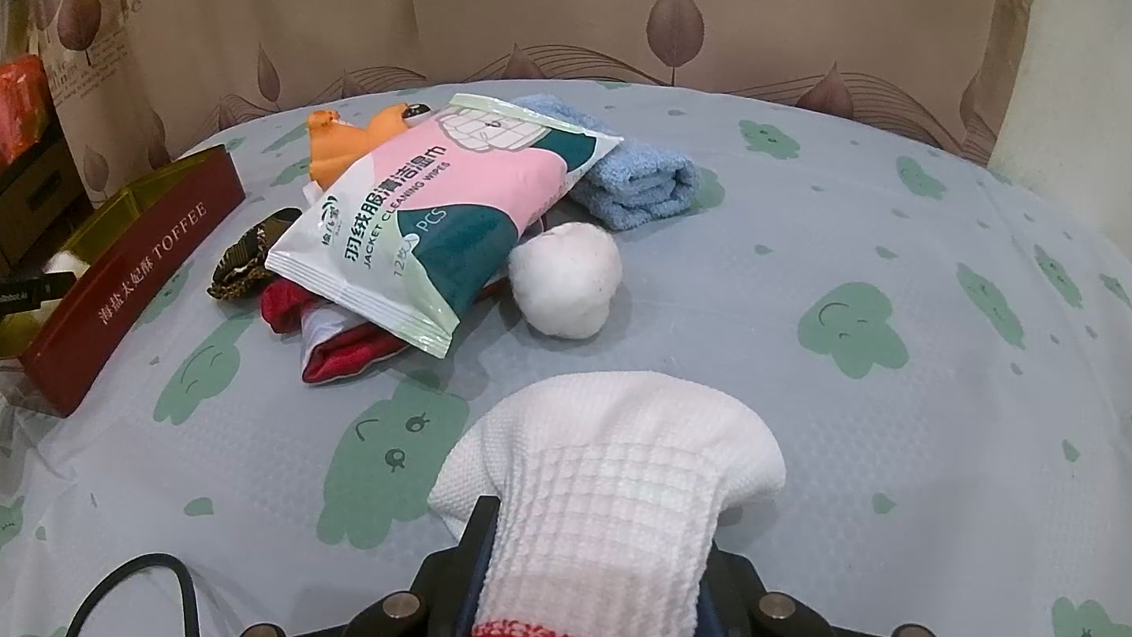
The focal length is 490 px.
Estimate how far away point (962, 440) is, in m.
0.139
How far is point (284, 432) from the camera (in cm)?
15.1
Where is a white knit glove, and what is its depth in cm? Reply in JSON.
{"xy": [610, 488], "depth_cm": 9.1}
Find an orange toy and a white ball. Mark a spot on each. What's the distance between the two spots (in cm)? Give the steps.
Orange toy: at (342, 144), depth ≈ 19.7 cm
White ball: at (567, 279), depth ≈ 15.2 cm
Offset across the image ≈ 14.3 cm
Depth offset = 19.7 − 15.2 = 4.5 cm
Total distance = √(offset across the image² + depth offset²) = √(14.3² + 4.5²) = 15.0 cm
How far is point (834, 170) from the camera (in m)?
0.275
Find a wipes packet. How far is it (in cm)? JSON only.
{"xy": [445, 204], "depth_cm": 14.8}
